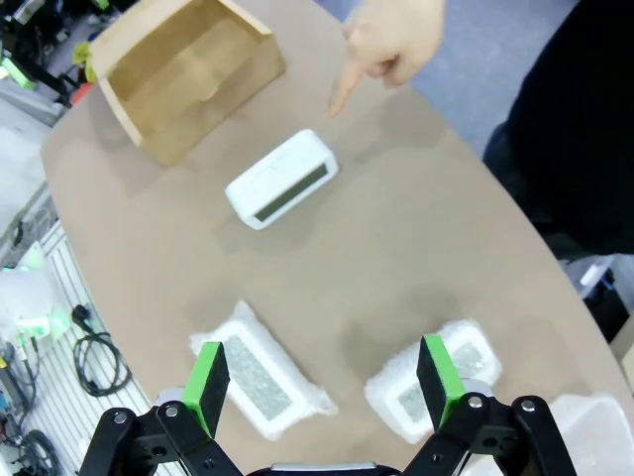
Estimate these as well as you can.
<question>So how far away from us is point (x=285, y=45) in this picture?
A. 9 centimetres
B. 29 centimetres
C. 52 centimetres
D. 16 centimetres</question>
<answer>C. 52 centimetres</answer>
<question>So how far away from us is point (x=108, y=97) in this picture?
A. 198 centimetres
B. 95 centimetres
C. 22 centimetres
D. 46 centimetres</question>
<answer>D. 46 centimetres</answer>
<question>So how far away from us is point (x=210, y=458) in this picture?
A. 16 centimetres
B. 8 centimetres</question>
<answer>B. 8 centimetres</answer>
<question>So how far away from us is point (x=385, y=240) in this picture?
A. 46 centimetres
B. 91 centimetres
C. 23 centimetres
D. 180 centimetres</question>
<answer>A. 46 centimetres</answer>
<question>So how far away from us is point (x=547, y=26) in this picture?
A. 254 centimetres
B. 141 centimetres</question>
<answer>B. 141 centimetres</answer>
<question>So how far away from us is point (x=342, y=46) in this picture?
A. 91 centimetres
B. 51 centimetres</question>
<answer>B. 51 centimetres</answer>
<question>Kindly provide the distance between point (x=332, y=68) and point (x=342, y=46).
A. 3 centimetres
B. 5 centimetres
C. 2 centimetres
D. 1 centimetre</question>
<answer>B. 5 centimetres</answer>
